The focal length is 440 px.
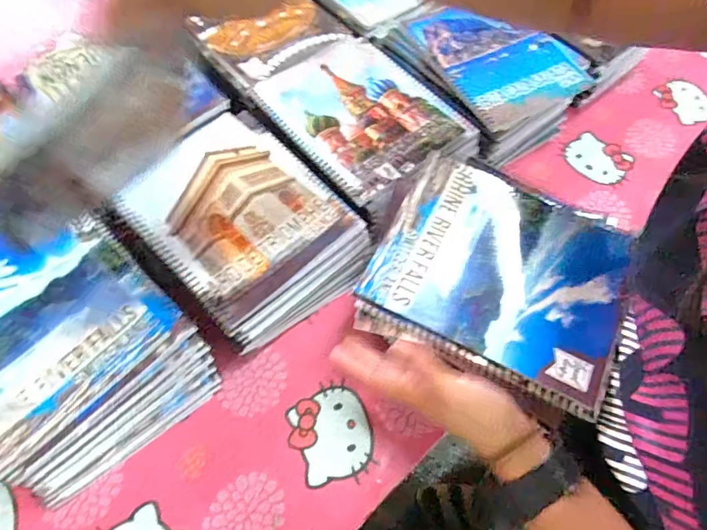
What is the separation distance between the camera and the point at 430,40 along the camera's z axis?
0.521m

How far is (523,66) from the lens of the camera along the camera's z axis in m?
0.504

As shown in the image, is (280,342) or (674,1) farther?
(280,342)

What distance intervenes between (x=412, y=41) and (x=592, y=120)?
262 millimetres

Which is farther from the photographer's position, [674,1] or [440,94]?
[440,94]

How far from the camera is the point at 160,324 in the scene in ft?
1.233

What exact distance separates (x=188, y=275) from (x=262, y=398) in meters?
0.136

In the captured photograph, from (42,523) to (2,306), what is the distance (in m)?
0.184

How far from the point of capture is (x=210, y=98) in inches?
19.51

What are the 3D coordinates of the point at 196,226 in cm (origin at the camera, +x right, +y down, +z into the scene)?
(-14.4, -3.6, 41.8)

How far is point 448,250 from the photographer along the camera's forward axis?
1.210ft

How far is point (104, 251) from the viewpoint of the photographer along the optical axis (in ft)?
1.357

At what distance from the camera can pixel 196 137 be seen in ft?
1.560

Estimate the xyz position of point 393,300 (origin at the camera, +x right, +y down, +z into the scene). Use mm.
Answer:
(33, 29, 355)

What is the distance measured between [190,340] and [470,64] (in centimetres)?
42.4

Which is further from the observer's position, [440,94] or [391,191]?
[440,94]

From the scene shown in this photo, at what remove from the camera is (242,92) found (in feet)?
1.663

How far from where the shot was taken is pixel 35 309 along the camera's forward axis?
1.254 ft

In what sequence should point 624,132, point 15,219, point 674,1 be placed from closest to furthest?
point 674,1, point 15,219, point 624,132

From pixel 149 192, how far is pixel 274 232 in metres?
0.129

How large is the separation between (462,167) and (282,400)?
27.4cm

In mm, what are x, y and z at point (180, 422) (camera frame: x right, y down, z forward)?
(-159, 145, 418)

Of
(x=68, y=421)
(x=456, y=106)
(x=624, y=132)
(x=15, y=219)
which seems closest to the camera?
(x=68, y=421)
